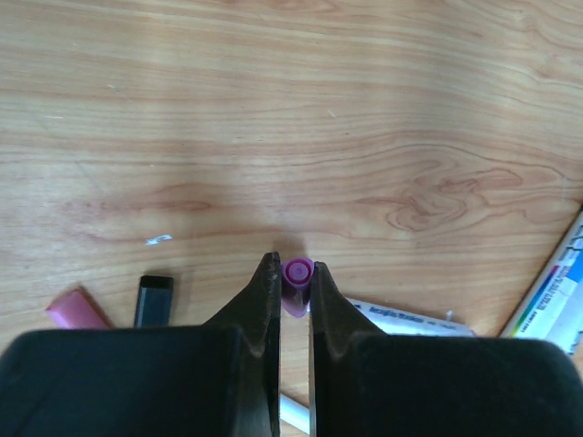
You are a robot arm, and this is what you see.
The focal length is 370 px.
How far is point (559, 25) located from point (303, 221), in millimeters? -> 161 mm.
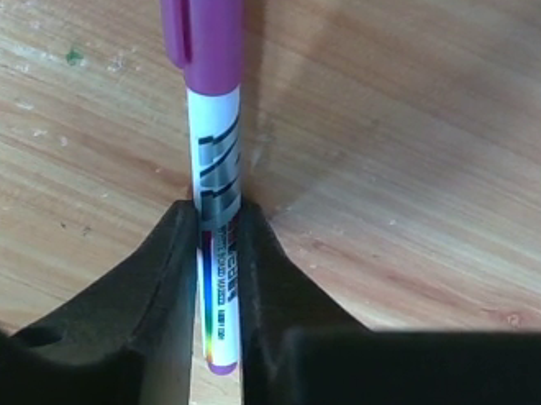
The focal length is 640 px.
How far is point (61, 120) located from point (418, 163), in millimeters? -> 78 mm.
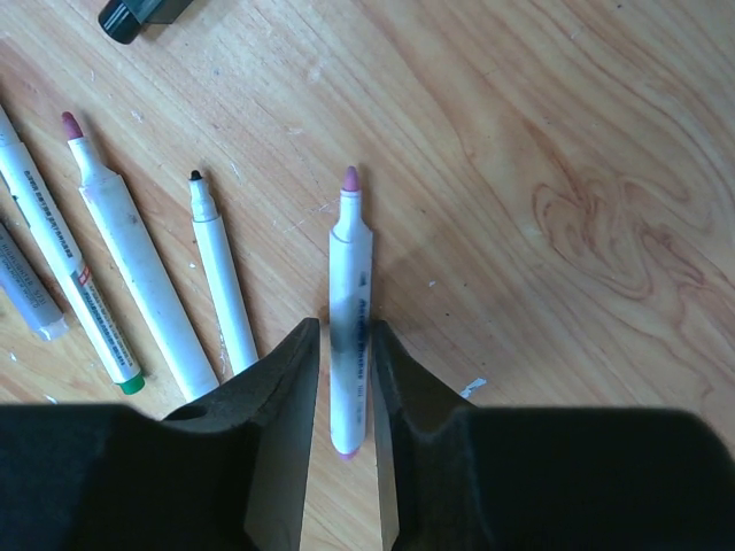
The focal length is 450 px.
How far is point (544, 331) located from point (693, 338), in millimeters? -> 41 mm.
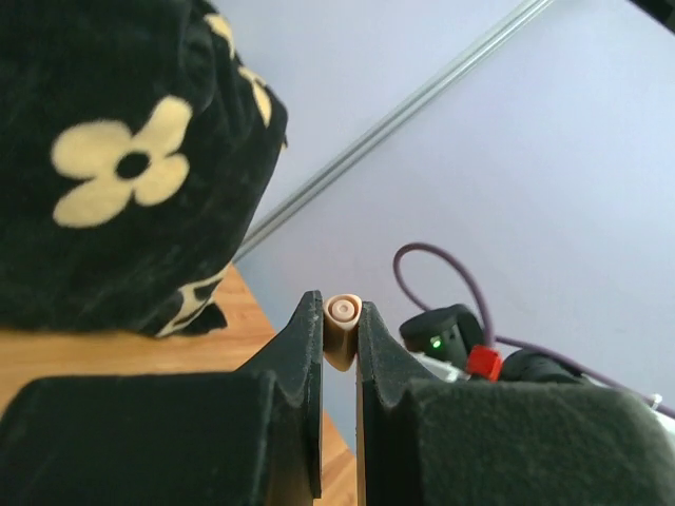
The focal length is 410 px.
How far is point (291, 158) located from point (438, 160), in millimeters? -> 298 mm.
